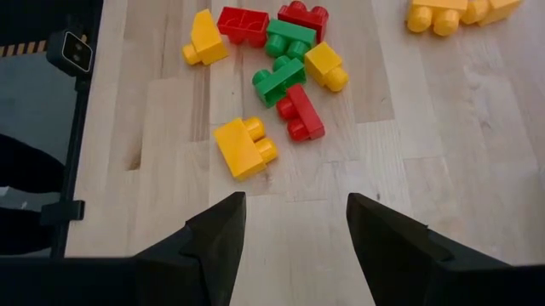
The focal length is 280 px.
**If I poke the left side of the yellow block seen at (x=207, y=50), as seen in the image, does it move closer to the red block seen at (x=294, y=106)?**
Yes.

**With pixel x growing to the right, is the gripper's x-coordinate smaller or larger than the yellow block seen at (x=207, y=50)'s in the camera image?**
Larger.

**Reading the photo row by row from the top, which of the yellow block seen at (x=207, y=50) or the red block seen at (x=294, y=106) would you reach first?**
The yellow block.

